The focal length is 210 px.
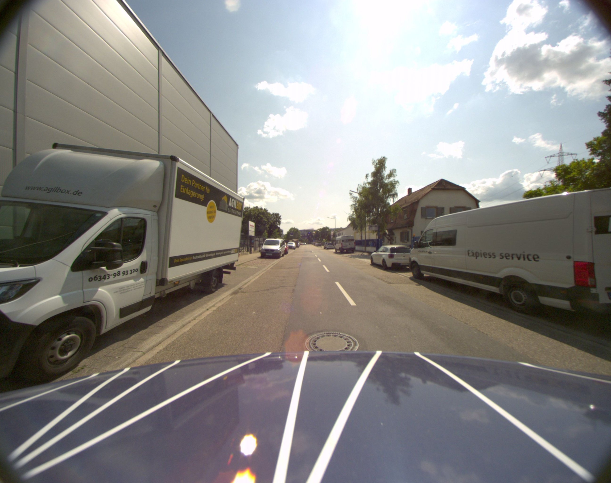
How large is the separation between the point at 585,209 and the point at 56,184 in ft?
27.8

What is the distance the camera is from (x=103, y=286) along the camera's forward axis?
289cm

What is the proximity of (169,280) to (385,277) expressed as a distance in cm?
912

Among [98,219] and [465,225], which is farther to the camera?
[465,225]

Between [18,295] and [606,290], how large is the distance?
7981 mm

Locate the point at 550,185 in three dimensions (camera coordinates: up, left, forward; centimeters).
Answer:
(253, -1063, 935)

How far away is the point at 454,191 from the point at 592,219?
27115mm

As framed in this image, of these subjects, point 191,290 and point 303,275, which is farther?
point 303,275

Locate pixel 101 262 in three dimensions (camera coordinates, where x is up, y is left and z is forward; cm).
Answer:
(-23, 257, 269)

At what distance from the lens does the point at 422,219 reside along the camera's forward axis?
26527 millimetres

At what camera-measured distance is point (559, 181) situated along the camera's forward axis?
1054cm

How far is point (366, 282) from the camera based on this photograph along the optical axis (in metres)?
8.85

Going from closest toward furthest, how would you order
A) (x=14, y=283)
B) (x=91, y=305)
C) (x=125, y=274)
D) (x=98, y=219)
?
(x=14, y=283)
(x=91, y=305)
(x=98, y=219)
(x=125, y=274)

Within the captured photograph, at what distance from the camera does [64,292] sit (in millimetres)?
2466

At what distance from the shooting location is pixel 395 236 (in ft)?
105

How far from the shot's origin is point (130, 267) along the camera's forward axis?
345cm

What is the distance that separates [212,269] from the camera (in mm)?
6028

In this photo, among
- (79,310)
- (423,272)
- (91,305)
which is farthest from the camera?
(423,272)

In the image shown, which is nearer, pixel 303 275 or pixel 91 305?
pixel 91 305

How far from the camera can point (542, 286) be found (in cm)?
424

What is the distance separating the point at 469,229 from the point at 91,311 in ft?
27.3

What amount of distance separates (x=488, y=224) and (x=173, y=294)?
8057 mm

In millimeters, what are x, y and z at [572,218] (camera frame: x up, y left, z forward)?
(456, -4749, 3836)
